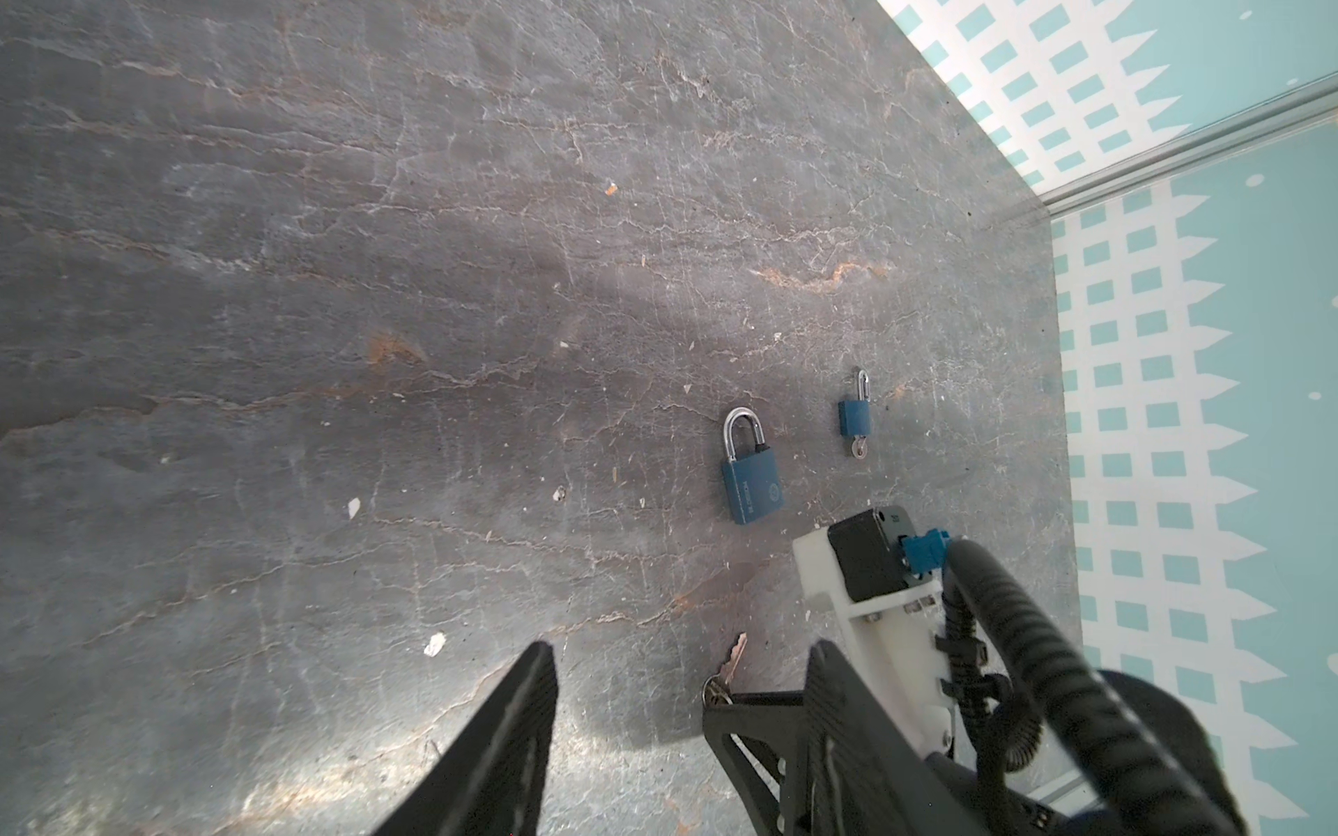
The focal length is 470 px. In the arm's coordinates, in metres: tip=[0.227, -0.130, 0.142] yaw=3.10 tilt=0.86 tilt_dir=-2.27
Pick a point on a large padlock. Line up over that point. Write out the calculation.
Large padlock: at (750, 481)
Going straight down, the gripper lands at: (492, 578)
Error right in the image ≈ 0.140 m
Error up in the image ≈ 0.040 m
Image right, in the arm's axes = (cos(yaw), sin(yaw)) = (cos(3.10), sin(3.10)) = (-0.999, 0.042)
Image up, in the arm's axes = (-sin(yaw), cos(yaw)) = (-0.042, -0.999)
Move = error right × image right + error up × image up = 0.140 × (-0.999, 0.042) + 0.040 × (-0.042, -0.999) = (-0.142, -0.034) m
Target = tip + move = (0.227, -0.130) + (-0.142, -0.034) = (0.085, -0.164) m
Length of the move = √((-0.142)² + (-0.034)²) = 0.146 m
Lined up before moving (within 0.02 m)? 0.146 ≥ 0.02, so no
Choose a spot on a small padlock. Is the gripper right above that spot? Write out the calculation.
Small padlock: at (854, 420)
Going straight down, the gripper lands at: (492, 578)
Error right in the image ≈ 0.255 m
Error up in the image ≈ 0.083 m
Image right, in the arm's axes = (cos(yaw), sin(yaw)) = (cos(3.10), sin(3.10)) = (-0.999, 0.042)
Image up, in the arm's axes = (-sin(yaw), cos(yaw)) = (-0.042, -0.999)
Move = error right × image right + error up × image up = 0.255 × (-0.999, 0.042) + 0.083 × (-0.042, -0.999) = (-0.258, -0.072) m
Target = tip + move = (0.227, -0.130) + (-0.258, -0.072) = (-0.031, -0.202) m
Length of the move = √((-0.258)² + (-0.072)²) = 0.268 m
Lined up (within 0.02 m)? 0.268 ≥ 0.02, so no
